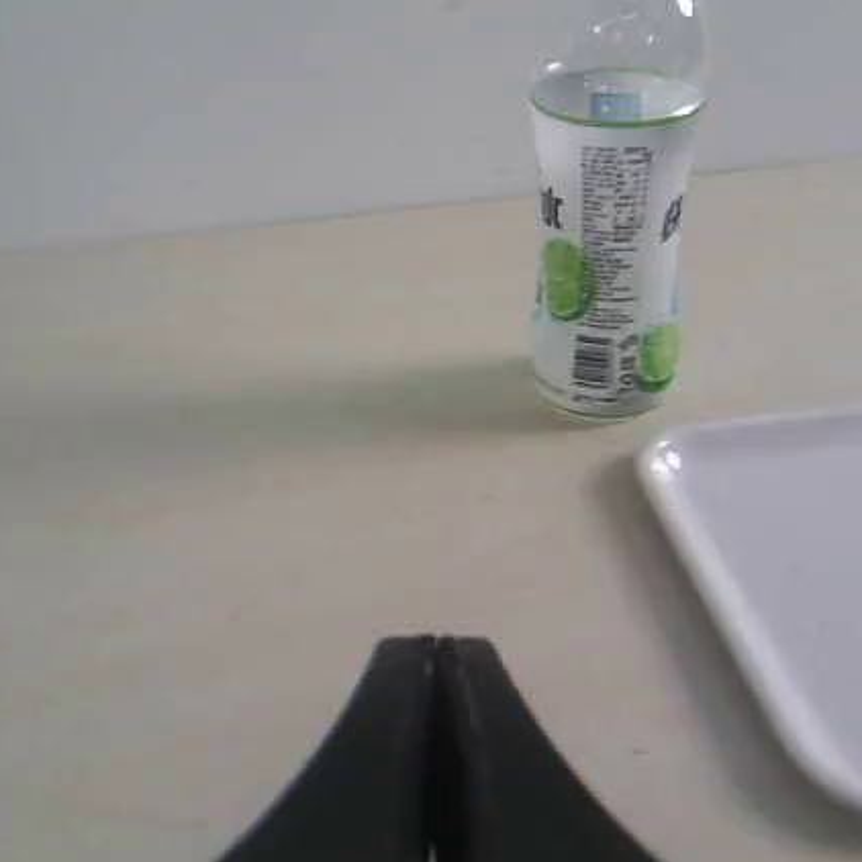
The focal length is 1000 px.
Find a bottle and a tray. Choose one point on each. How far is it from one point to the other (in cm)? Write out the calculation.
Bottle: at (605, 266), depth ≈ 40.5 cm
Tray: at (701, 544), depth ≈ 37.0 cm
Gap across the image ≈ 11.2 cm
Depth gap = 40.5 - 37.0 = 3.5 cm
Straight-line distance = √(gap across the image² + depth gap²) = √(11.2² + 3.5²) = 11.7 cm
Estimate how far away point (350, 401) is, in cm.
47.5
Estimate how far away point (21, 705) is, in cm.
33.6
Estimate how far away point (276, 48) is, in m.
0.590
